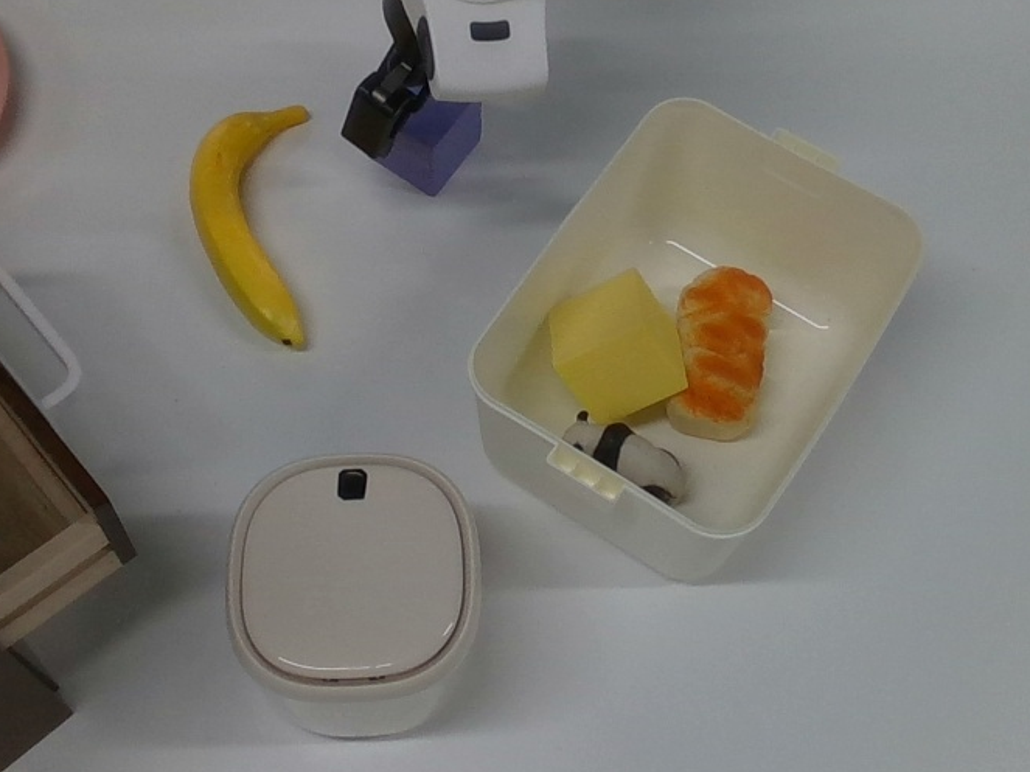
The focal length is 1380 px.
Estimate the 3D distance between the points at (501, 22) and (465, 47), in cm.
2.4
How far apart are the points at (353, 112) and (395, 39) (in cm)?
5.5
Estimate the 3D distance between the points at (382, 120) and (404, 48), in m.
0.045
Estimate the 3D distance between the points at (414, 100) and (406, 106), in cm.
0.7
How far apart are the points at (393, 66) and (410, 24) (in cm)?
5.0
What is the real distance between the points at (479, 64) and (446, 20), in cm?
2.8
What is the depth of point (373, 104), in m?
0.824
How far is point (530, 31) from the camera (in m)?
0.740
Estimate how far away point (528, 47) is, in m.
0.740
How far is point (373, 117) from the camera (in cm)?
84.1
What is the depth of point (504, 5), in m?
0.734
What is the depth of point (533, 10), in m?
0.740
